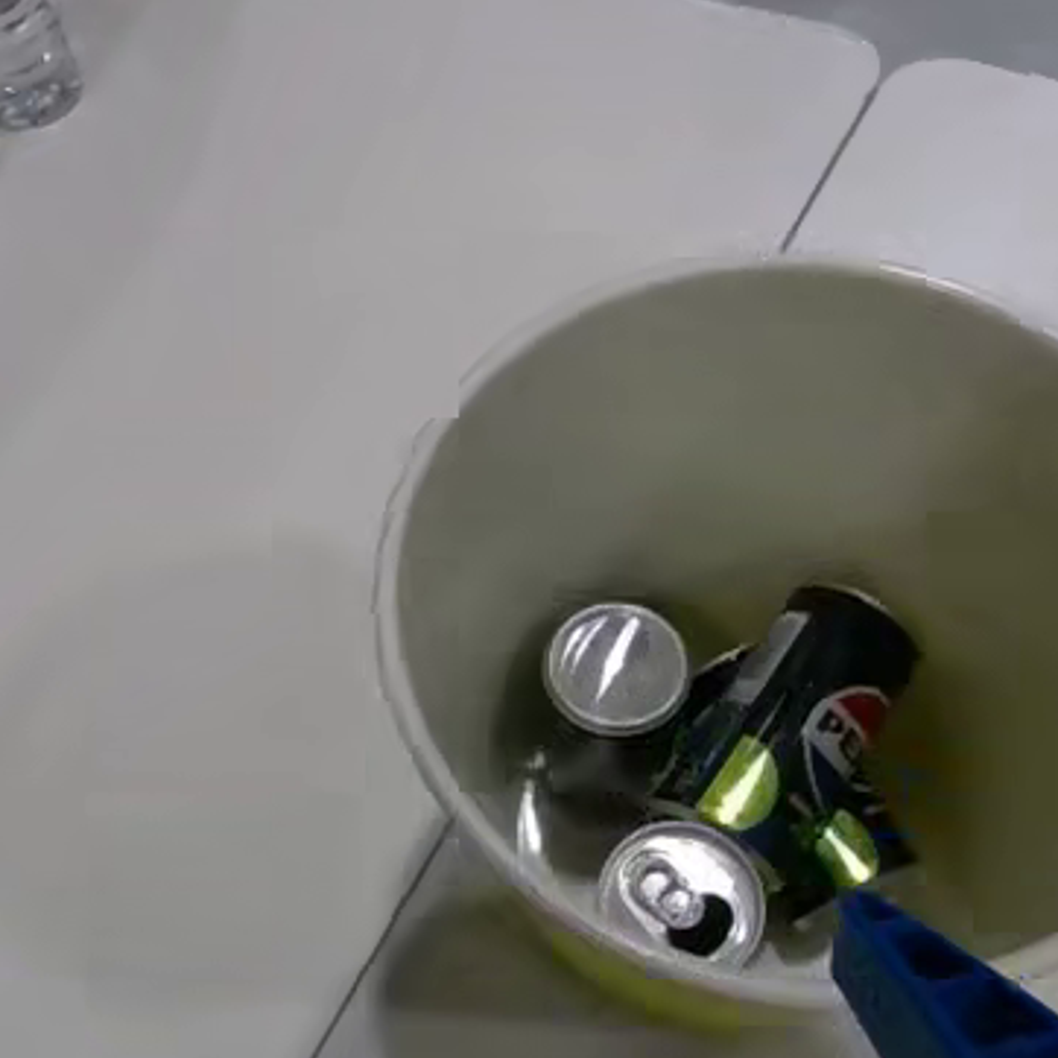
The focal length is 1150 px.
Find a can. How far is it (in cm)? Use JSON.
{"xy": [793, 732], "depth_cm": 40.1}
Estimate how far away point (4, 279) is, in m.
0.697
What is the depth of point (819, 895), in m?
0.411
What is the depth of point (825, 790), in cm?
40.3
